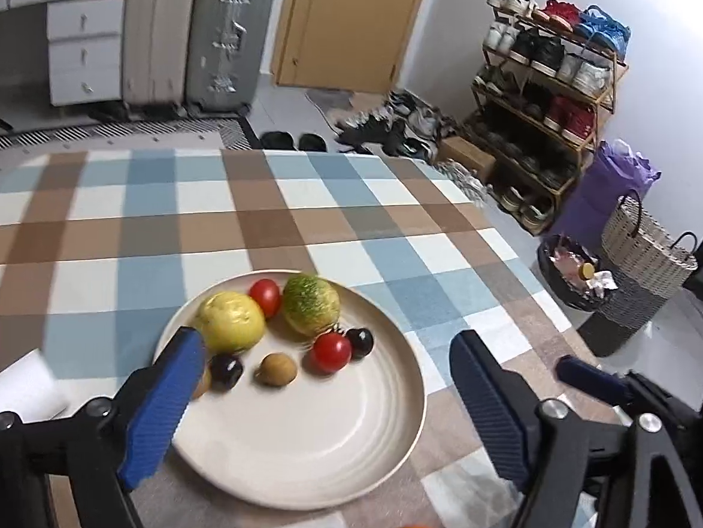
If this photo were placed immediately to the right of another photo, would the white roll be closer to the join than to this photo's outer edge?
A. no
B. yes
B. yes
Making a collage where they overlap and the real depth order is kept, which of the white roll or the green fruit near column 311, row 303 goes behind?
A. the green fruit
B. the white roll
A. the green fruit
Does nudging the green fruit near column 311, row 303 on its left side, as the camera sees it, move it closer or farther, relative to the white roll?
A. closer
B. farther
B. farther
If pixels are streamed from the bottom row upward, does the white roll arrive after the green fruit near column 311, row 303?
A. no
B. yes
A. no
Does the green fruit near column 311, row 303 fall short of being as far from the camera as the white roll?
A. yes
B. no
B. no
